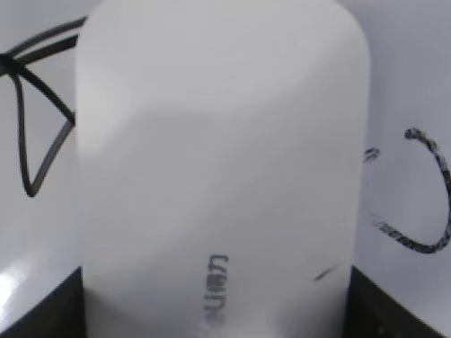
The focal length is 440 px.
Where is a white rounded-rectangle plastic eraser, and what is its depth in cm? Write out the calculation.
Location: (221, 108)
Endpoints: (83, 215), (356, 215)
Size in pixels = 356 - 83 = 273 px
Real size ≈ 6.0 cm
Distance = focal length × real size / size in pixels = 440 × 6.0 / 273 = 9.7 cm
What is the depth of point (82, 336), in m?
0.10
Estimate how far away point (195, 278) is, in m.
0.10
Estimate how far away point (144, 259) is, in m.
0.10
